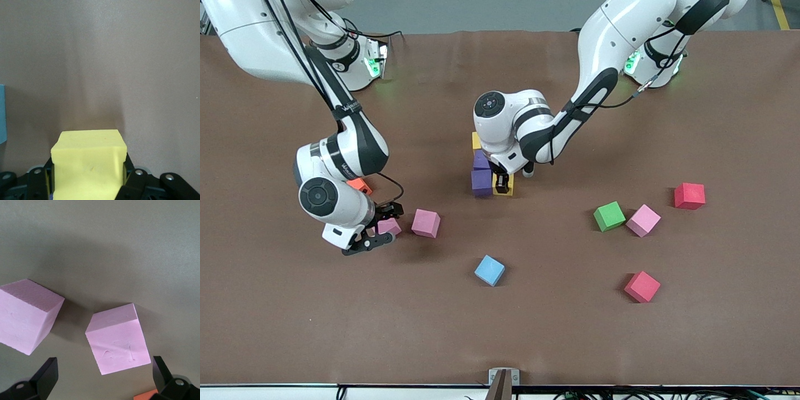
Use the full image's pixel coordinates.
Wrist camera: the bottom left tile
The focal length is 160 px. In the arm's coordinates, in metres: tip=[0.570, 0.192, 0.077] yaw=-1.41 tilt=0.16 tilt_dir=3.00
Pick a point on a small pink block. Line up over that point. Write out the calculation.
Small pink block: pixel (117, 344)
Spot straight below the gripper: (107, 347)
Offset right in the image: about 0.012 m
Offset up in the image: about 0.004 m
Image right, in the arm's axes = (cos(yaw), sin(yaw)) = (cos(-1.41), sin(-1.41)) = (0.160, -0.987)
Image up, in the arm's axes = (-sin(yaw), cos(yaw)) = (0.987, 0.160)
Move = offset right * image right + offset up * image up = 0.012 * (0.160, -0.987) + 0.004 * (0.987, 0.160) = (0.006, -0.011) m
Goal = tip + move = (0.570, 0.192) + (0.006, -0.011) = (0.576, 0.181) m
Length of the move = sqrt(0.006^2 + (-0.011)^2) = 0.013 m
Lined up already (within 0.02 m)? 0.013 < 0.02, so yes
